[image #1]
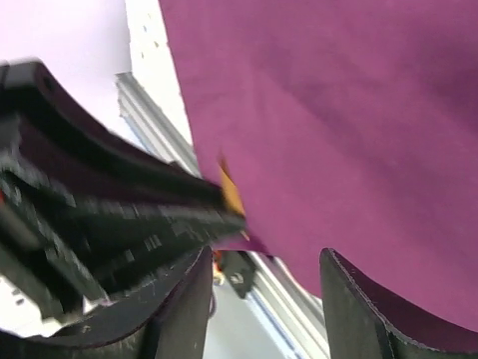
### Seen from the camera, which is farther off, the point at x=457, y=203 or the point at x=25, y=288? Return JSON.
{"estimate": "point at x=457, y=203"}

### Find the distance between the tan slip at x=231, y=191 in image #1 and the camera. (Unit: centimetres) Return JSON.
{"estimate_cm": 21}

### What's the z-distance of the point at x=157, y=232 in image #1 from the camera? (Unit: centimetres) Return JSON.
{"estimate_cm": 19}

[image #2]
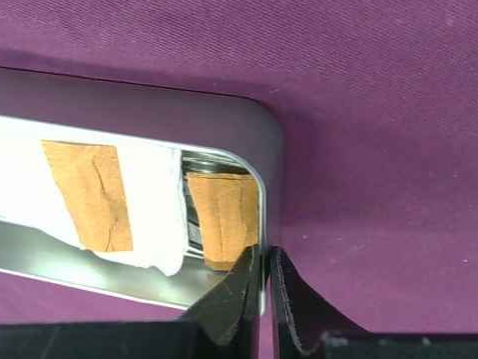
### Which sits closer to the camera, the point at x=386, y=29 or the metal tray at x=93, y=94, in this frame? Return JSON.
{"estimate": "point at x=386, y=29"}

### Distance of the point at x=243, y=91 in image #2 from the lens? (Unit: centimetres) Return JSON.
{"estimate_cm": 13}

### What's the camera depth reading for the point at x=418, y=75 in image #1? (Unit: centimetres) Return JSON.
{"estimate_cm": 19}

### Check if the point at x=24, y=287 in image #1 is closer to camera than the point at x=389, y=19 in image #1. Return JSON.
{"estimate": true}

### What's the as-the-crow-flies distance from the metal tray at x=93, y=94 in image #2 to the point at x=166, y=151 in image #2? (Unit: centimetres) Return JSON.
{"estimate_cm": 3}

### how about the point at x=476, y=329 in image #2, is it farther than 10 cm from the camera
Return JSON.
{"estimate": true}

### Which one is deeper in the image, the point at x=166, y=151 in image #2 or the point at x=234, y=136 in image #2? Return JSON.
{"estimate": "point at x=166, y=151 in image #2"}

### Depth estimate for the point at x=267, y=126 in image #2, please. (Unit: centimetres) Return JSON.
{"estimate_cm": 12}

